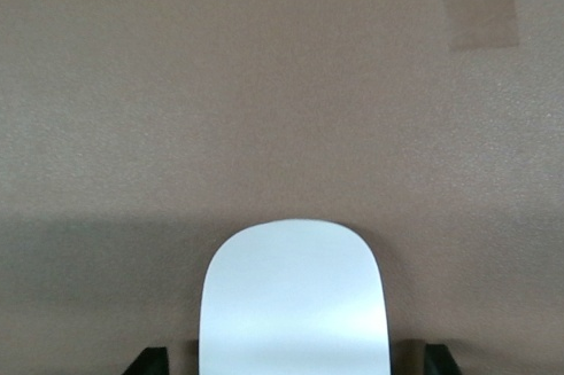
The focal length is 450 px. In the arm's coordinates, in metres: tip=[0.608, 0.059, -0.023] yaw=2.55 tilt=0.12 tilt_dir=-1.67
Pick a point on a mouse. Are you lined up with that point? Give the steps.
Mouse: at (296, 337)
Where the gripper would land: (298, 355)
Gap right in the image ≈ 0.004 m
Gap up in the image ≈ 0.016 m
Image right, in the arm's axes = (cos(yaw), sin(yaw)) = (cos(2.55), sin(2.55)) = (-0.830, 0.558)
Image up, in the arm's axes = (-sin(yaw), cos(yaw)) = (-0.558, -0.830)
Move = gap right × image right + gap up × image up = 0.004 × (-0.830, 0.558) + 0.016 × (-0.558, -0.830) = (-0.012, -0.011) m
Target = tip + move = (0.608, 0.059) + (-0.012, -0.011) = (0.596, 0.048) m
Distance to move = √((-0.012)² + (-0.011)²) = 0.016 m
Lined up (within 0.02 m)? 0.016 < 0.02, so yes
